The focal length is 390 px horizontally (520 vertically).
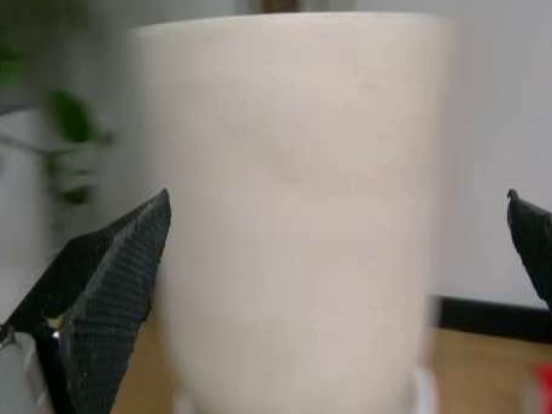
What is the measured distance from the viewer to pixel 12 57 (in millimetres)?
667

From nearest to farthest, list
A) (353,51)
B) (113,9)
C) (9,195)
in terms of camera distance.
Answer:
(353,51) < (9,195) < (113,9)

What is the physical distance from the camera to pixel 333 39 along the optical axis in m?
0.348

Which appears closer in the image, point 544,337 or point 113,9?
point 544,337

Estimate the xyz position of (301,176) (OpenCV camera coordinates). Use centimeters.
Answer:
(2.6, -2.2, 37.4)

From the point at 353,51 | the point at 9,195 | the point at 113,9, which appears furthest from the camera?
the point at 113,9

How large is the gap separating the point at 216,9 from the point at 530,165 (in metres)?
0.747

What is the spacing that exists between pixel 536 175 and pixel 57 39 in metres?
1.205

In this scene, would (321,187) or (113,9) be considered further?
(113,9)

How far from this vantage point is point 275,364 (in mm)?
423

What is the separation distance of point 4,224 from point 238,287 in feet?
1.961

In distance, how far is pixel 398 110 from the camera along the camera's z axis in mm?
374

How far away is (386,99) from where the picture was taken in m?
0.367

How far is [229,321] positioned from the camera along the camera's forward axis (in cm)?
42.9

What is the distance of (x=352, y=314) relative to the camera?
40.9 cm

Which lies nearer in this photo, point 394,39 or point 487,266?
point 394,39

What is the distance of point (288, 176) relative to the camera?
0.376 metres

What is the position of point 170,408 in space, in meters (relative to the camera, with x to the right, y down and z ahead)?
(-0.196, 0.283, 0.742)

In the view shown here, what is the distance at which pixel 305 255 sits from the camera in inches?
15.42

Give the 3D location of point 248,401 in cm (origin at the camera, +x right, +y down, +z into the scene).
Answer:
(-3.0, 16.6, 44.6)

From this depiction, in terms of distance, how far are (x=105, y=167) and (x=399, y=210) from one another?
951 mm

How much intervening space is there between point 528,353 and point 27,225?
105.6 cm

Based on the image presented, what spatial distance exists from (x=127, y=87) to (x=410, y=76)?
0.867 metres
